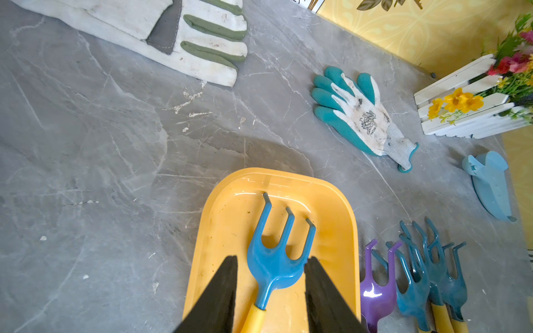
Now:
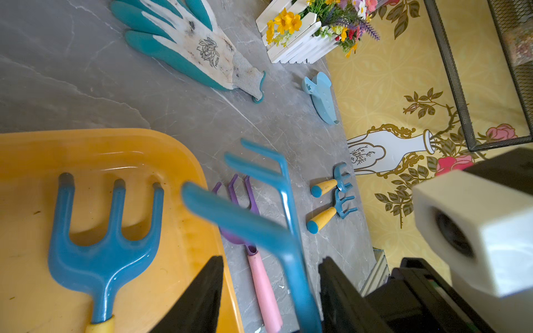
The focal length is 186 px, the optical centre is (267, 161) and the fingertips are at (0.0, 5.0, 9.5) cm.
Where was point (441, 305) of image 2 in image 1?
out of view
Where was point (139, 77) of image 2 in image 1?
[315, 137]
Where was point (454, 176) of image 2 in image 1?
out of view
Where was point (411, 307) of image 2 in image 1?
out of view
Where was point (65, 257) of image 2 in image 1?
[256, 249]
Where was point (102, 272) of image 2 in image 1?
[270, 271]
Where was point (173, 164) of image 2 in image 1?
[326, 211]
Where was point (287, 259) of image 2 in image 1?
out of view
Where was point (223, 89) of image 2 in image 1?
[373, 154]
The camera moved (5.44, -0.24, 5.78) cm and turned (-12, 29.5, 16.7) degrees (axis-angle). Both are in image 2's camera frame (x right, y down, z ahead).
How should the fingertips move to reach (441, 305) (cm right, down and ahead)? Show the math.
In image 1: out of view, so can't triangulate
Depth ~ 10.0 cm
Right of the camera ~ 9.3 cm
Down from the camera ~ 7.3 cm
From the fingertips = (right, down, depth) - fingertips = (9.3, 7.3, 10.0) - (0.0, 5.0, 9.5) = (9.3, 2.3, 0.5) cm
If I closed now, would that point be between the fingertips? no
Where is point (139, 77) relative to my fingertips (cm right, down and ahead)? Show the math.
In image 1: (315, 137)
Lens distortion: small
Corrected for the turn = (315, 137) rotated by (12, -29.5, -16.7) degrees = (202, 96)
Parallax in x = 202 - 139 = 63 px
Pixels from centre = 202 - 267 = -65 px
Depth = (focal length * move right - pixels from centre * move ahead) / parallax = (186 * 5.44 - (-65) * 5.78) / 63 = (1011.84 - (-375.7)) / 63 = 1387.54 / 63 = 22.0 cm
Right of the camera ~ -15.2 cm
Down from the camera ~ -9.4 cm
From the fingertips = (right, down, depth) - fingertips = (-15.2, -9.4, 22.0) - (0.0, 5.0, 9.5) = (-15.2, -14.4, 12.5) cm
If I closed now, would that point be between the fingertips? no
